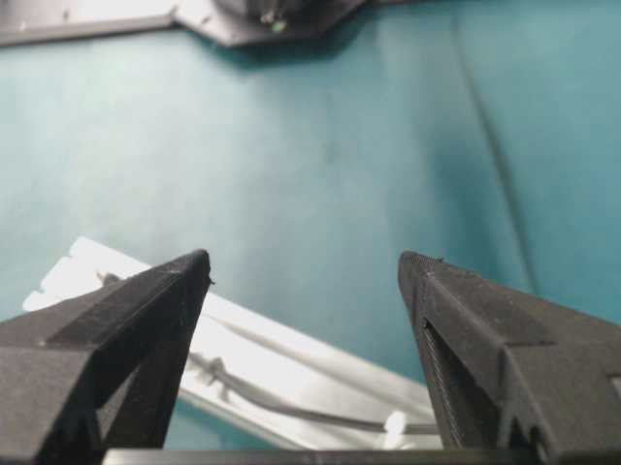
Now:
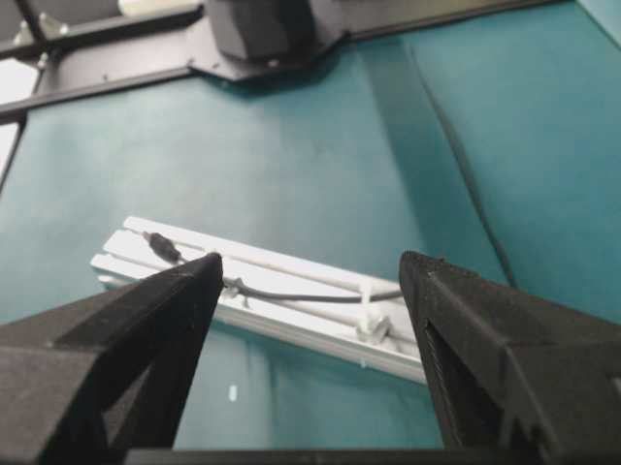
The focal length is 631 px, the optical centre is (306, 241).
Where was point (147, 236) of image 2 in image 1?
[101, 277]
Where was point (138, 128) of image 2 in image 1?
[100, 96]
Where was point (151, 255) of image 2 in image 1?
hidden
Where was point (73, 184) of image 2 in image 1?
[12, 169]
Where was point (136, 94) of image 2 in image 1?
[101, 47]
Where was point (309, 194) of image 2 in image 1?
[313, 224]
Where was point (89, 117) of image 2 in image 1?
[40, 73]
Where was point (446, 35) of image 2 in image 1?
[497, 9]
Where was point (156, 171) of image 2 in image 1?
[120, 164]
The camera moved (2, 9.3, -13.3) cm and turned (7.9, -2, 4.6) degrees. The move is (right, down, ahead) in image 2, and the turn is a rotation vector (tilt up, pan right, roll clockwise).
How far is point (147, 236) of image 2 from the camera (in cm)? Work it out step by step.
In image 1: (101, 277)
Lens distortion: small
Corrected for the turn = (101, 277) rotated by (-7.9, 2, -4.6) degrees = (128, 380)
Shift in y = 380 - 236 = 144 px
Pixels from centre = 380 - 241 = 139 px
Depth = (focal length * move down - pixels from centre * move ahead) / shift = (631 * 9.3 - 139 * (-13.3)) / 144 = (5868.3 - (-1848.7)) / 144 = 7717 / 144 = 53.6 cm
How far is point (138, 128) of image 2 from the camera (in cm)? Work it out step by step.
In image 1: (100, 96)
Lens distortion: small
Corrected for the turn = (100, 96) rotated by (-7.9, 2, -4.6) degrees = (121, 202)
Shift in y = 202 - 128 = 74 px
Pixels from centre = 202 - 241 = -39 px
Depth = (focal length * move down - pixels from centre * move ahead) / shift = (631 * 9.3 - (-39) * (-13.3)) / 74 = (5868.3 - 518.7) / 74 = 5349.6 / 74 = 72.3 cm
